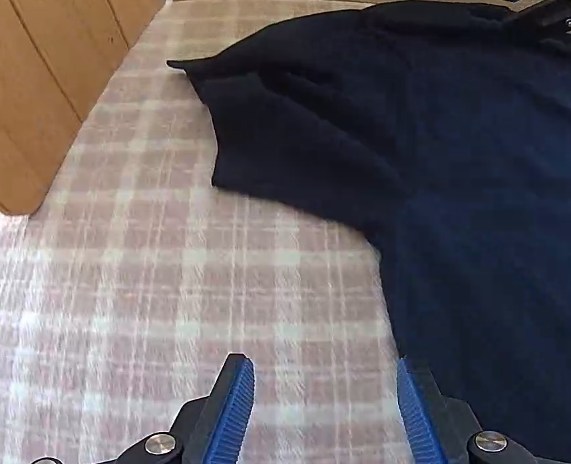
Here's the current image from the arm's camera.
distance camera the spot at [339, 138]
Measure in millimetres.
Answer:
234 mm
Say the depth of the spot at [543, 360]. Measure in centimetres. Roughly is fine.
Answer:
18 cm
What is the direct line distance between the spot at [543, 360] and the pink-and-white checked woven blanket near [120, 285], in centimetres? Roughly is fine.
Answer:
23 cm
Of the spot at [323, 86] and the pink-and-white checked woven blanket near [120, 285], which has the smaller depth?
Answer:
the pink-and-white checked woven blanket near [120, 285]
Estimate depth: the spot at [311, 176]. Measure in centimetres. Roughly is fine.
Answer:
23 cm
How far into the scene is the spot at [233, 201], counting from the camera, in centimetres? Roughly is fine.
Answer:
23 cm
